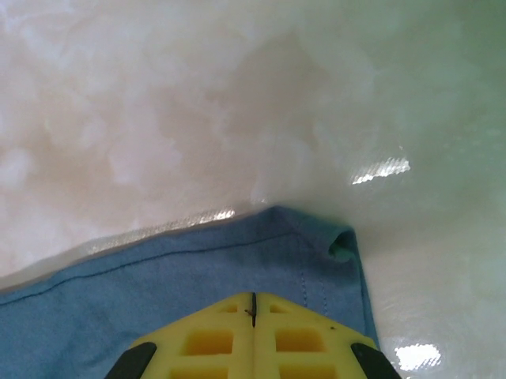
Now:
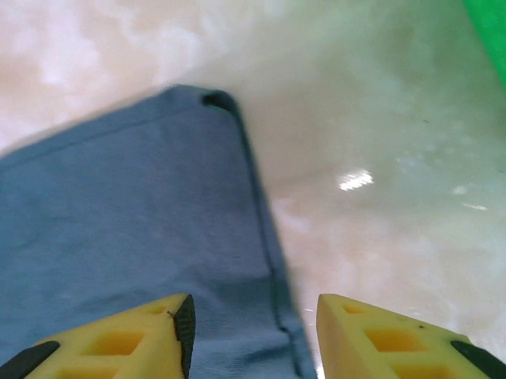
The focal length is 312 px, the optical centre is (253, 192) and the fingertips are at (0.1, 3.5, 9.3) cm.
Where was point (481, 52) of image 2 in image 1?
out of view
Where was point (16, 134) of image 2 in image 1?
[80, 239]
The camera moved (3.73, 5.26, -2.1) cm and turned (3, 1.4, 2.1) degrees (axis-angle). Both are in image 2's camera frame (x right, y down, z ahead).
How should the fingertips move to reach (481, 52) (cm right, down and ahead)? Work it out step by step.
In image 1: out of view, so can't triangulate
Estimated depth ≈ 10.9 cm
Right of the camera ≈ 8.1 cm
Down from the camera ≈ -5.0 cm
Offset = (right, down, depth) − fingertips = (8.1, -5.0, 10.9) − (0.1, 3.5, 9.3) = (8.0, -8.5, 1.6) cm
If I closed now, would that point be between the fingertips? no
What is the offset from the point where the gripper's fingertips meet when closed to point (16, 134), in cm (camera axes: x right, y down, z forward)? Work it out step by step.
In image 1: (80, 239)
Lens distortion: small
Without the rotation = (80, 239) rotated by (-3, -1.4, -2.1) degrees = (70, 263)
Shift in y = 263 − 134 = 129 px
Pixels from centre = 263 − 192 = 71 px
Depth = (focal length × move down − pixels from centre × move ahead) / shift = (312 × 5.26 − 71 × (-2.1)) / 129 = (1641.12 − (-149.1)) / 129 = 1790.22 / 129 = 13.9 cm
Right of the camera = (x − centre x) × depth / focal length = (16 − 253) × 13.9 / 312 = -10.6 cm
Down from the camera = (y − centre y) × depth / focal length = (134 − 192) × 13.9 / 312 = -2.6 cm
Offset = (right, down, depth) − fingertips = (-10.6, -2.6, 13.9) − (0.1, 3.5, 9.3) = (-10.7, -6.1, 4.6) cm
If I closed now, would that point be between the fingertips? no
